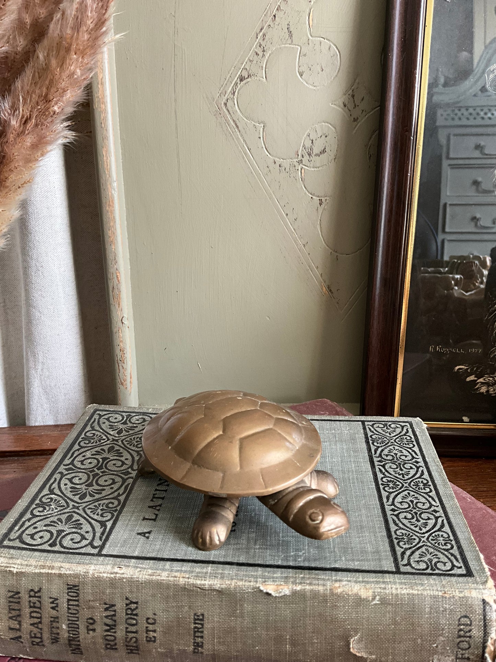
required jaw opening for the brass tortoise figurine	7 centimetres.
